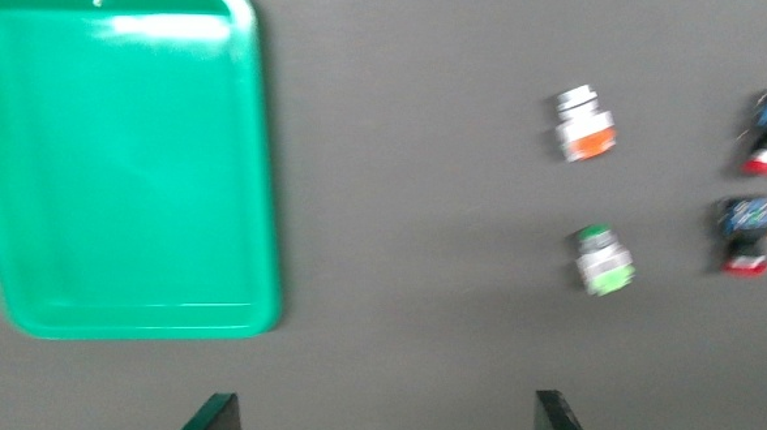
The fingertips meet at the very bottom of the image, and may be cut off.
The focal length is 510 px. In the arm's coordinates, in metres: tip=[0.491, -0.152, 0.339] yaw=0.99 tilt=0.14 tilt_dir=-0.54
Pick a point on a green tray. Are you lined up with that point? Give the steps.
Green tray: pixel (137, 223)
Going straight down, the gripper lands at: (408, 216)
Offset right in the picture: about -0.269 m
Offset up in the picture: about -0.001 m
Picture right, in the arm's axes = (cos(yaw), sin(yaw)) = (cos(0.99), sin(0.99)) = (0.549, 0.836)
Picture up, in the arm's axes = (-sin(yaw), cos(yaw)) = (-0.836, 0.549)
Move = offset right * picture right + offset up * picture up = -0.269 * (0.549, 0.836) + (-0.001) * (-0.836, 0.549) = (-0.147, -0.225) m
New position = tip + move = (0.491, -0.152) + (-0.147, -0.225) = (0.344, -0.377) m
Distance to move = sqrt((-0.147)^2 + (-0.225)^2) = 0.269 m
Lined up (within 0.02 m)? 0.269 >= 0.02, so no
